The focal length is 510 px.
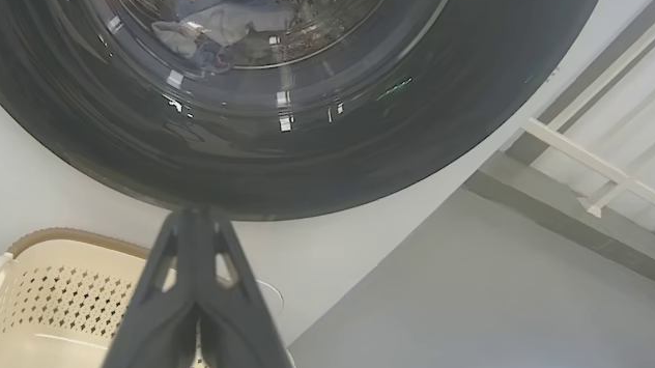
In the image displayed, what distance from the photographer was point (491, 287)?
1174 millimetres

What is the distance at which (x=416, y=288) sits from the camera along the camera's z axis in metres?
1.00

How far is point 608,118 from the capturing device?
1.53 m

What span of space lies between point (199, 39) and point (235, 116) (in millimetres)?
93

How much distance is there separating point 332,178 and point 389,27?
0.14m

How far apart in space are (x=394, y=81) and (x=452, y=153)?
78 millimetres

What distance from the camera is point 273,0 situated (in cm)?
44.6

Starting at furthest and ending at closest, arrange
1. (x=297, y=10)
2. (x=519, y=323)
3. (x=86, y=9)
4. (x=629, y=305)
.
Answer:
1. (x=629, y=305)
2. (x=519, y=323)
3. (x=297, y=10)
4. (x=86, y=9)

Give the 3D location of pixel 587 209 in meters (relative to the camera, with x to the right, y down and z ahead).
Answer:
(0.734, 0.068, 1.654)

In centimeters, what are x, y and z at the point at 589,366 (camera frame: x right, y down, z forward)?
(50.6, 35.7, 115.9)

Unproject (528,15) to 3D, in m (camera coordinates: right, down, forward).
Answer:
(0.140, -0.120, 0.384)

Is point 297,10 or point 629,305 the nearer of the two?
point 297,10

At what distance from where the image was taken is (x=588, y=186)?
5.526ft

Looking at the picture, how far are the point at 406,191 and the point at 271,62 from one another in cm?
18.4

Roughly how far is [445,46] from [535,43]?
2.39 inches

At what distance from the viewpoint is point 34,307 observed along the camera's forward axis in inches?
19.13

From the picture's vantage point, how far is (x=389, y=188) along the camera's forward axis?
0.46 m

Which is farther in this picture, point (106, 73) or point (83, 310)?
point (83, 310)

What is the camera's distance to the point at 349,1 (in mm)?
439

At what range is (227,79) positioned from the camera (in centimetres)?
46.3

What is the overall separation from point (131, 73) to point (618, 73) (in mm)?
1419

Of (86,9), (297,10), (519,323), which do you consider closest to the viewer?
(86,9)

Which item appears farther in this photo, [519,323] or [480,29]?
[519,323]
